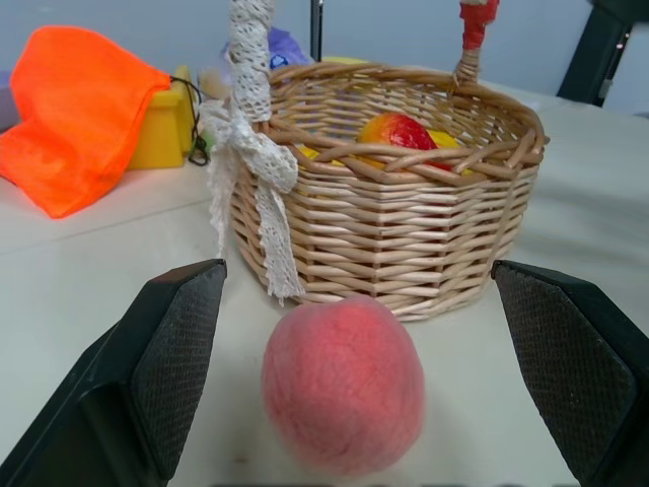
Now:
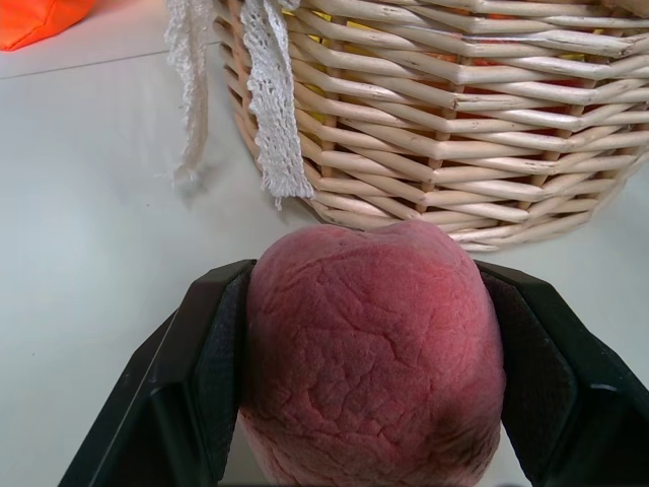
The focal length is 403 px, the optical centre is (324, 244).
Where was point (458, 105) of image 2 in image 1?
[382, 233]
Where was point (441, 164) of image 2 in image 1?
[380, 266]
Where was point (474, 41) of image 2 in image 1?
[383, 202]
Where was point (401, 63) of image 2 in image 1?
[348, 214]
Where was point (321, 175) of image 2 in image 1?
[307, 281]
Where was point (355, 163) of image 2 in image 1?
[328, 271]
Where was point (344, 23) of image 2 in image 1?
[315, 197]
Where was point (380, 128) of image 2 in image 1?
[341, 249]
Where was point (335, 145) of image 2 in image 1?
[315, 261]
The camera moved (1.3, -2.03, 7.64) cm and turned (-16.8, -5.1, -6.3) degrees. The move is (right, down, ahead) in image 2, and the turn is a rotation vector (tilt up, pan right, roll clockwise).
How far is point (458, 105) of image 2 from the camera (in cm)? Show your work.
Match in image 1: (382, 233)
Lens distortion: small
Without the rotation = (382, 233) rotated by (16.8, 5.1, 6.3) degrees = (431, 118)
Disparity in x = 431 - 458 = -27 px
Pixels from centre = 431 - 324 = 107 px
Depth = (focal length × move right - pixels from centre × move ahead) / disparity = (403 × 1.3 - 107 × 7.64) / (-27) = (523.9 - 817.48) / (-27) = -293.58 / (-27) = 10.9 cm
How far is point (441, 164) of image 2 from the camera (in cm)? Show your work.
Match in image 1: (380, 266)
Lens distortion: small
Without the rotation = (380, 266) rotated by (16.8, 5.1, 6.3) degrees = (423, 154)
Disparity in x = 423 - 441 = -18 px
Pixels from centre = 423 - 324 = 99 px
Depth = (focal length × move right - pixels from centre × move ahead) / disparity = (403 × 1.3 - 99 × 7.64) / (-18) = (523.9 - 756.36) / (-18) = -232.46 / (-18) = 12.9 cm
